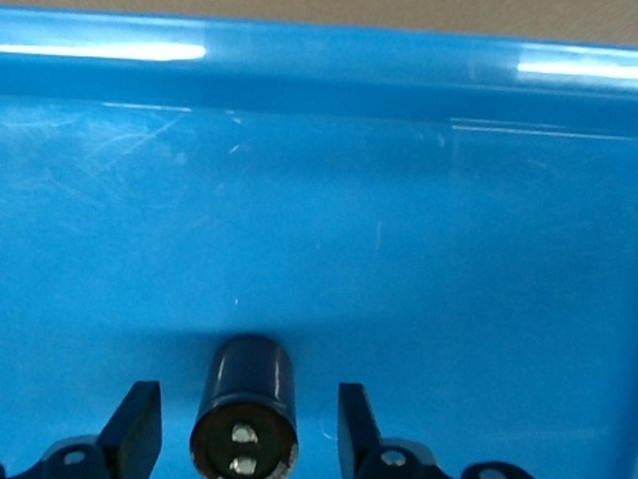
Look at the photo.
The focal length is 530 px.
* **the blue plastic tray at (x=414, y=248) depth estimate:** 186 mm.
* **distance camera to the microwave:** Can't see any microwave.
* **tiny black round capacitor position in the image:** (x=246, y=413)
